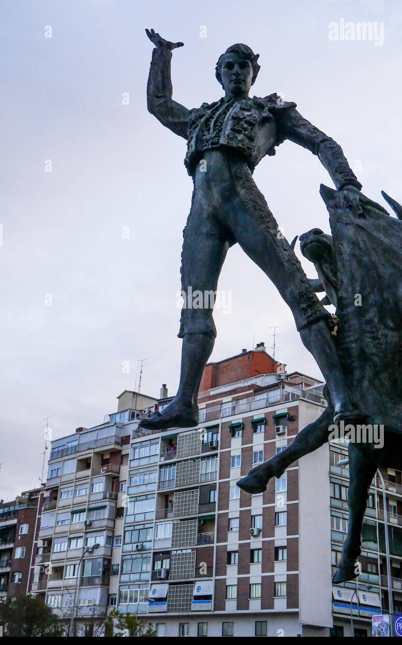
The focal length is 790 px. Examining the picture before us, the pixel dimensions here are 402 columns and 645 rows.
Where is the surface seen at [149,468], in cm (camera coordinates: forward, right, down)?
(6377, -413, 1184)

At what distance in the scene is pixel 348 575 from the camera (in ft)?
15.5

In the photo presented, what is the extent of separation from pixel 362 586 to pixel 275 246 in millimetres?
52238

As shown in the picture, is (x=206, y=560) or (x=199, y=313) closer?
(x=199, y=313)

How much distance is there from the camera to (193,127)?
519cm

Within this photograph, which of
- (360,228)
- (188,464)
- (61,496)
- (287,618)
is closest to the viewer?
(360,228)

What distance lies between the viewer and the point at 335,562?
5012cm

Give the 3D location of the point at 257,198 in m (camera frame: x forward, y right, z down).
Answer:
(4.69, 0.33, -0.74)

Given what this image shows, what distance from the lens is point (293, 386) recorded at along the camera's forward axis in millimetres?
61493

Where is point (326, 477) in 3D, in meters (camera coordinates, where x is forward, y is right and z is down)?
(53.22, 8.48, 10.45)

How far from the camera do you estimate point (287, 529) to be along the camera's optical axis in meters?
51.5

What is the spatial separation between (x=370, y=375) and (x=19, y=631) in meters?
53.2

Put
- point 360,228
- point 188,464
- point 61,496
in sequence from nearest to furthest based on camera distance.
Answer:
1. point 360,228
2. point 188,464
3. point 61,496

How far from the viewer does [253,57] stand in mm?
5214

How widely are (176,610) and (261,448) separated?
13.0m

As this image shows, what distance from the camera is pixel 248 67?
17.1ft

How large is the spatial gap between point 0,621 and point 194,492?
52.9ft

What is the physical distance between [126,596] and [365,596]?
61.3 feet

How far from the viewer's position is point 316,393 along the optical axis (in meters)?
58.4

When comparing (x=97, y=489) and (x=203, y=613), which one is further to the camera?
(x=97, y=489)

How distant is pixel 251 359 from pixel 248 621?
22.3 meters

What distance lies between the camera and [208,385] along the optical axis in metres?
68.7
